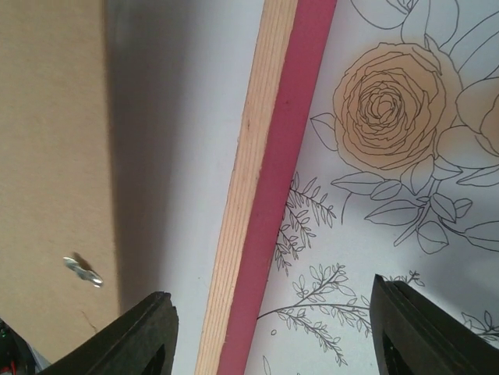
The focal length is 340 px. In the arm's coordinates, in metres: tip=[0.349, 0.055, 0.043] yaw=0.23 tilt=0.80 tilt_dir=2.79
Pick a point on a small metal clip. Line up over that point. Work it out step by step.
Small metal clip: pixel (86, 273)
Going straight down, the gripper lands at: (338, 280)
Offset right in the picture ≈ -0.124 m
Offset up in the picture ≈ -0.012 m (measured parallel to the ground, though from here the point appears above the landing spot)
Picture right, in the arm's axes = (cos(yaw), sin(yaw)) = (cos(0.23), sin(0.23)) = (0.974, 0.228)
Picture up, in the arm's axes = (-sin(yaw), cos(yaw)) = (-0.228, 0.974)
Move = offset right · picture right + offset up · picture up = -0.124 · (0.974, 0.228) + (-0.012) · (-0.228, 0.974) = (-0.118, -0.040) m
Target = tip + move = (0.349, 0.055) + (-0.118, -0.040) = (0.231, 0.015) m
Length of the move = √((-0.118)² + (-0.040)²) = 0.125 m
Already lined up (within 0.02 m)? 0.125 ≥ 0.02, so no
